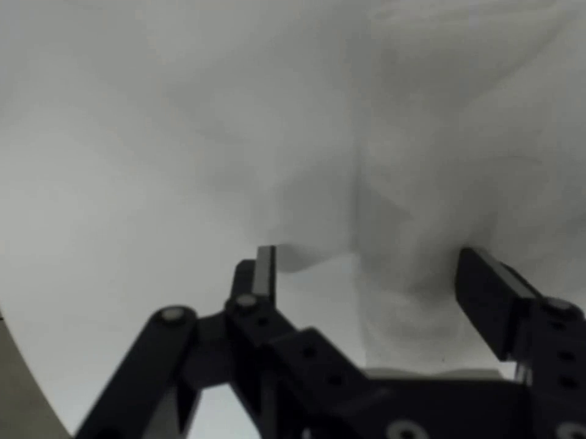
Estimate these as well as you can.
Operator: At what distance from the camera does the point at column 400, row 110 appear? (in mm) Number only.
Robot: 150
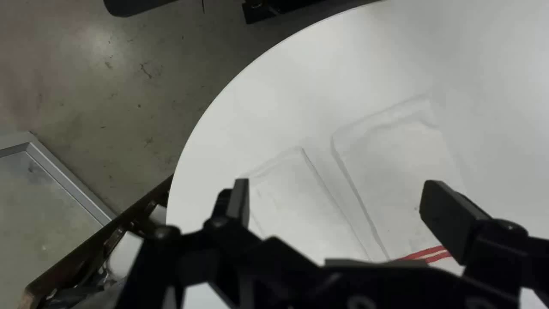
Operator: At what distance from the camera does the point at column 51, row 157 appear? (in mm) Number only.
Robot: 1523
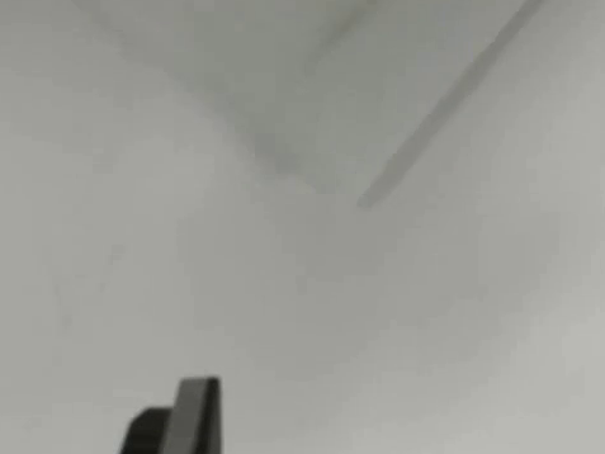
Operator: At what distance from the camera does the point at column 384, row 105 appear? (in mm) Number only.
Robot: 266
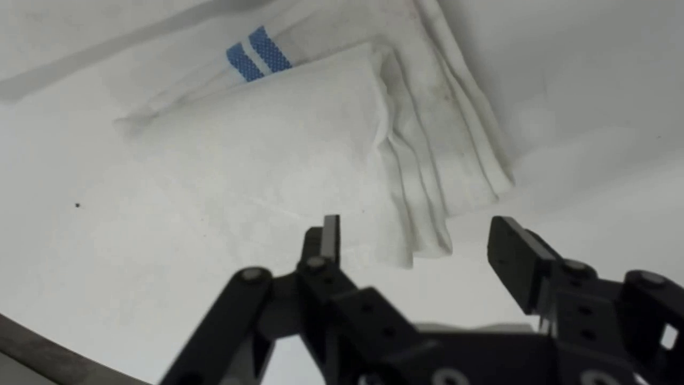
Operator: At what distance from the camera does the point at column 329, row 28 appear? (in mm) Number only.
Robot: 189
